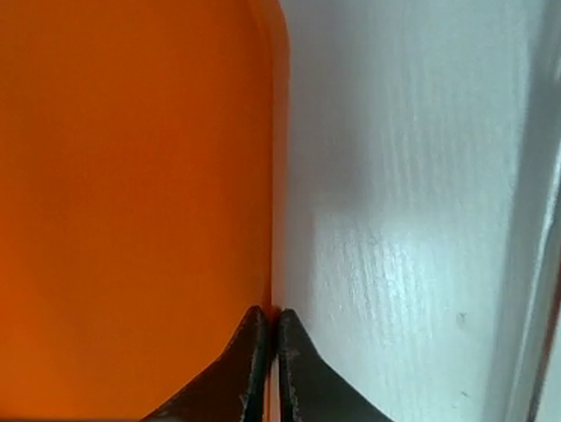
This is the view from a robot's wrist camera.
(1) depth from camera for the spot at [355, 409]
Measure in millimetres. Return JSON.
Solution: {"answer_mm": 84}
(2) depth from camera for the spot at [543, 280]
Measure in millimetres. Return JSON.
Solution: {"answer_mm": 173}
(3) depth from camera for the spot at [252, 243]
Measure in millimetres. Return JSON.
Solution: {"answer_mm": 174}
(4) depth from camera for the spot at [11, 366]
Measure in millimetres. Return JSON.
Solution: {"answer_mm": 227}
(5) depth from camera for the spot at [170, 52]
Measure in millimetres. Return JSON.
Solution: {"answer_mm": 160}
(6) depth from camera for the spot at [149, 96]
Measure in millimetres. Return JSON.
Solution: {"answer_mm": 167}
